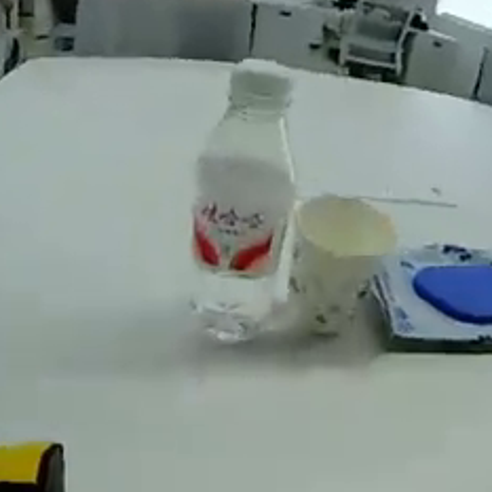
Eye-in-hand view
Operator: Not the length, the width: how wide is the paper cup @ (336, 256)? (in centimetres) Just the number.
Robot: 5.2
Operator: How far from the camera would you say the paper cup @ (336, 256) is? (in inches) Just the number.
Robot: 10.8
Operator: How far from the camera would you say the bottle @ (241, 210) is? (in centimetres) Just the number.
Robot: 23.5
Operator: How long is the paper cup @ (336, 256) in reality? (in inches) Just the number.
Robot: 3.7
